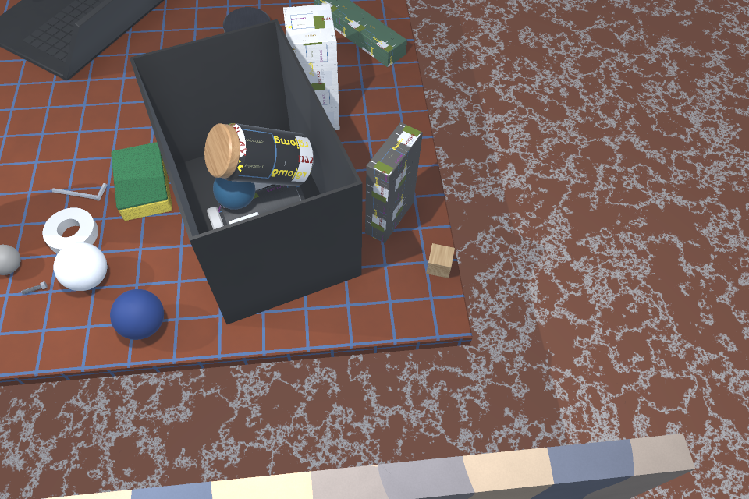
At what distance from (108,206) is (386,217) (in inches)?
16.95

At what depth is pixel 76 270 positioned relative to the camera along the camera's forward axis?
826mm

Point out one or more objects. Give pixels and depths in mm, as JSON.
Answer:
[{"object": "jar", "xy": [258, 154], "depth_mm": 783}]

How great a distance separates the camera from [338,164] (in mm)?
778

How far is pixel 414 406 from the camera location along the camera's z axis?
4.841 feet

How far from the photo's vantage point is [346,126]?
104.3 cm

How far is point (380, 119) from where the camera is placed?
1.05 m

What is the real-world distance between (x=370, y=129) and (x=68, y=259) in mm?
500

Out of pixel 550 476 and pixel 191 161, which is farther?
pixel 191 161

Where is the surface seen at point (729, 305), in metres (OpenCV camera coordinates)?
(0.927, 0.146, 1.632)

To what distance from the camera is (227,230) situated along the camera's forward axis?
0.68 metres

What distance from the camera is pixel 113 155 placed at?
956mm

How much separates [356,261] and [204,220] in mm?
252

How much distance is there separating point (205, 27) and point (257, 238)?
2.047 feet

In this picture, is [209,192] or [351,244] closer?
[351,244]

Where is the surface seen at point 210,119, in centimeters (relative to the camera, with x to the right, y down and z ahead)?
(-24.8, -19.6, 94.3)

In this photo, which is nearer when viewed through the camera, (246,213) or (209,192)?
(246,213)

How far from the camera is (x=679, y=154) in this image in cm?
189.0
